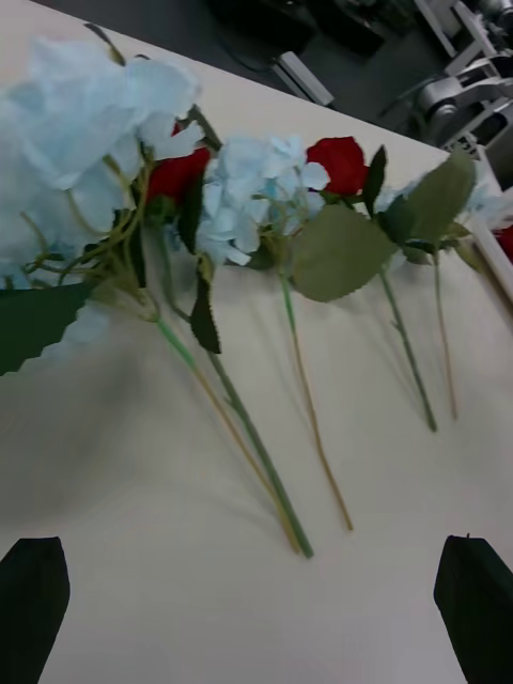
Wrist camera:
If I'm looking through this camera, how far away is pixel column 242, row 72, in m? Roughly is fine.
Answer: 2.19 metres
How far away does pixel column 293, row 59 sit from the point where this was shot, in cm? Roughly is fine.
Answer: 238 centimetres
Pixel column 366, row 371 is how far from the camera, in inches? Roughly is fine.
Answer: 15 inches
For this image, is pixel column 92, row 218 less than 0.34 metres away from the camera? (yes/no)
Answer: yes
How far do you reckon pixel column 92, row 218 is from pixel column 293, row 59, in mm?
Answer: 2708 millimetres
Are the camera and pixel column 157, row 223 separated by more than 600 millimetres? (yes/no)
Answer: no
